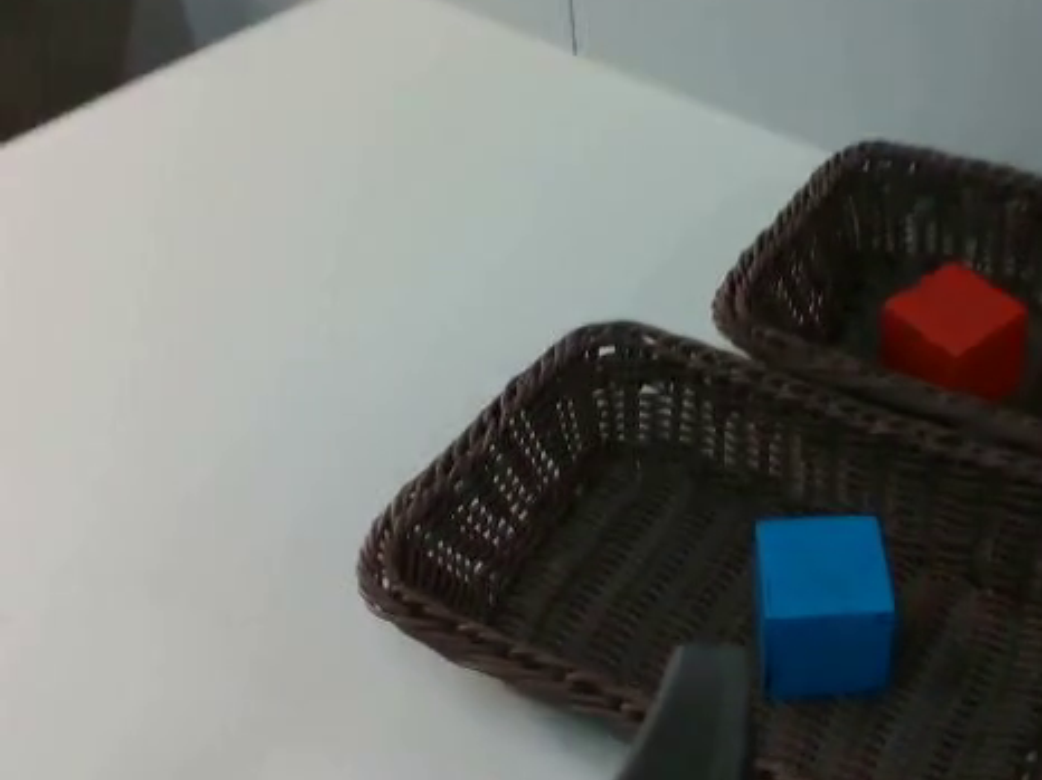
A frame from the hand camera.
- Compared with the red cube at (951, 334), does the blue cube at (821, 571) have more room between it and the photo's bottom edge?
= no
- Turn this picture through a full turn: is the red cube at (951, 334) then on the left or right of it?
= right
